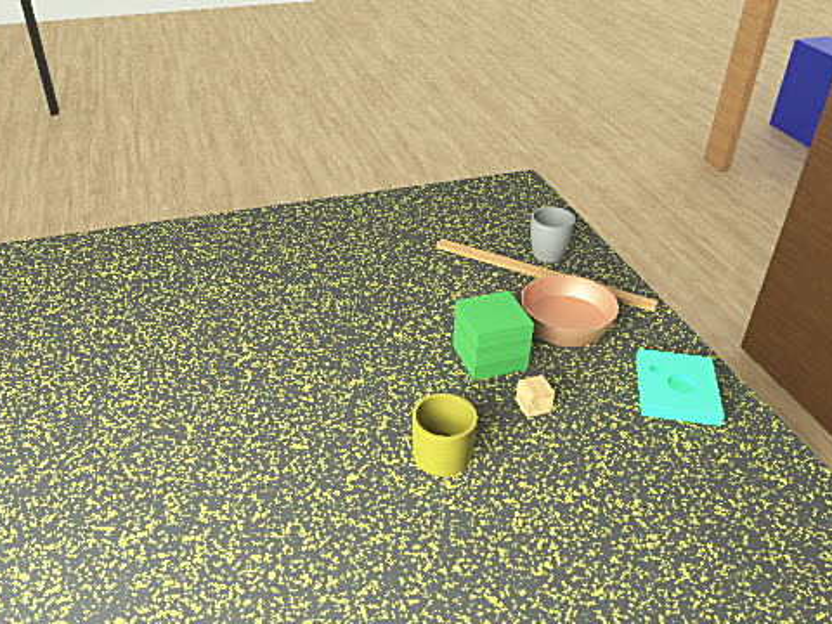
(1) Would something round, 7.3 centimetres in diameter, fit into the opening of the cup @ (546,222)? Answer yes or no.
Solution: No.
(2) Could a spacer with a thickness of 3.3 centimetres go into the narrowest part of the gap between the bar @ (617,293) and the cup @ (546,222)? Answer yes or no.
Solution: No.
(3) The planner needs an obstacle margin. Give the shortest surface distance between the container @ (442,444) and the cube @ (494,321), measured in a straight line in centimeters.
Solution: 7.3 centimetres.
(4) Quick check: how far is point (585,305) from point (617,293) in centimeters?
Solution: 4.8 centimetres.
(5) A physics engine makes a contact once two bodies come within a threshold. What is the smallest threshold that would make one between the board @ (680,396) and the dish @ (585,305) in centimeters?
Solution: 3.5 centimetres.
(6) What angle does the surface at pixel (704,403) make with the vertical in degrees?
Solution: 90°.
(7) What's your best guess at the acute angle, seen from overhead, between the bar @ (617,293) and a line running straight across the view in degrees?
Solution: 28°.
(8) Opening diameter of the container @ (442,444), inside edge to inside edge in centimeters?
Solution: 4.7 centimetres.
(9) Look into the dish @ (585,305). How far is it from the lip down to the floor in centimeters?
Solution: 2.1 centimetres.
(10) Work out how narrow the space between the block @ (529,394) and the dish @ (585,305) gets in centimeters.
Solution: 6.7 centimetres.
